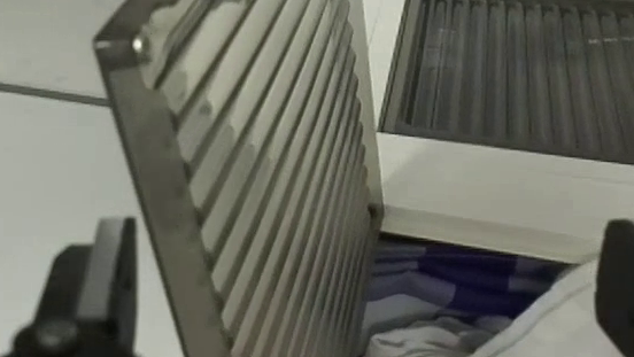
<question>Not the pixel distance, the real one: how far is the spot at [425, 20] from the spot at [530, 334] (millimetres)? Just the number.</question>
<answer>264</answer>
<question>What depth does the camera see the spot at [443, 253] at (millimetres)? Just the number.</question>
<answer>428</answer>
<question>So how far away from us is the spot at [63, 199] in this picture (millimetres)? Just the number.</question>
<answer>869</answer>
